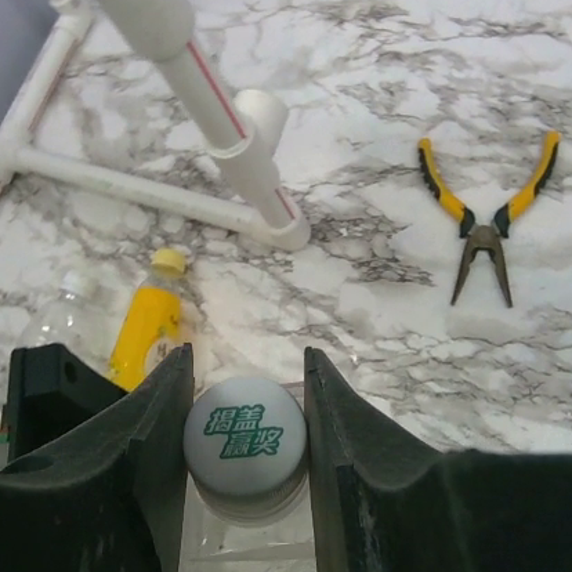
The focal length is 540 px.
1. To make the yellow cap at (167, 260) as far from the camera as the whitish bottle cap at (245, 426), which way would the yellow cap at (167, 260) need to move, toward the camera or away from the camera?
toward the camera
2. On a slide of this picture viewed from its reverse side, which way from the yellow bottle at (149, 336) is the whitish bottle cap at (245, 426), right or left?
left
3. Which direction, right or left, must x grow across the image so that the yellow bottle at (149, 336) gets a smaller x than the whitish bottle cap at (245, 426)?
right
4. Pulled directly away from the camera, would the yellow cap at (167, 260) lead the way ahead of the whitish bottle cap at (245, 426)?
yes
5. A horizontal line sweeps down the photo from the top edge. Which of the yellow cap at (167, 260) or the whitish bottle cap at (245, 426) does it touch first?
the yellow cap
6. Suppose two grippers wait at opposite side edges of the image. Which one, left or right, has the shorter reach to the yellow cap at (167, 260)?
left
